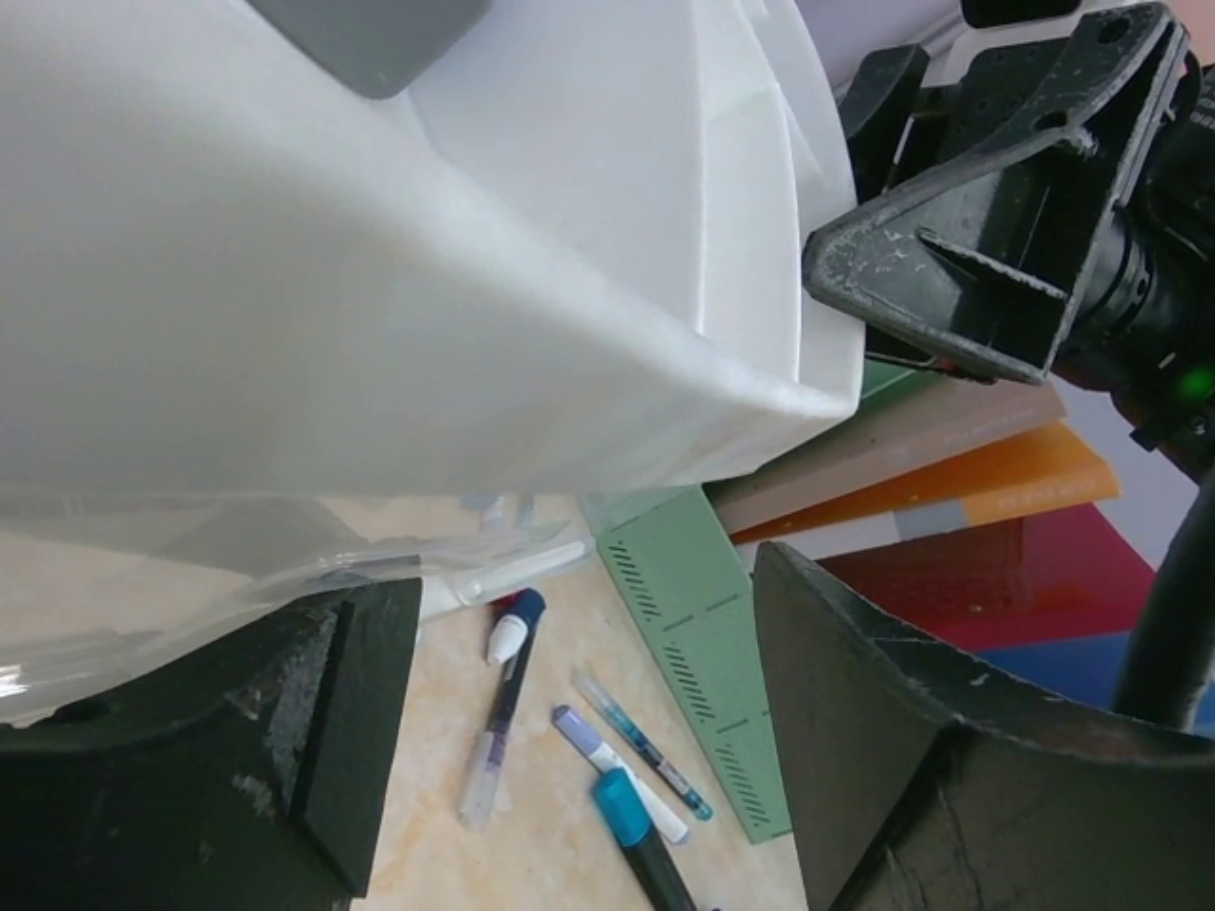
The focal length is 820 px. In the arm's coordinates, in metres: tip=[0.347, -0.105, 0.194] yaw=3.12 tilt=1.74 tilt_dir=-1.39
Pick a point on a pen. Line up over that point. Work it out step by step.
Pen: pixel (587, 684)
Where the gripper would land: (581, 562)
Offset right in the picture: about 0.225 m
Offset up in the picture: about 0.212 m, after correcting for the viewing angle (in raw pixels, the point is below the landing spot)
Picture right, in the arm's axes = (cos(yaw), sin(yaw)) = (cos(3.12), sin(3.12)) = (-1.000, 0.022)
Picture up, in the arm's axes = (-sin(yaw), cos(yaw)) = (-0.022, -1.000)
Move = offset right * picture right + offset up * picture up = 0.225 * (-1.000, 0.022) + 0.212 * (-0.022, -1.000) = (-0.230, -0.207) m
Goal = tip + move = (0.347, -0.105) + (-0.230, -0.207) = (0.117, -0.312) m
Length of the move = sqrt((-0.230)^2 + (-0.207)^2) = 0.309 m
Already lined up (within 0.02 m)? 0.309 >= 0.02, so no
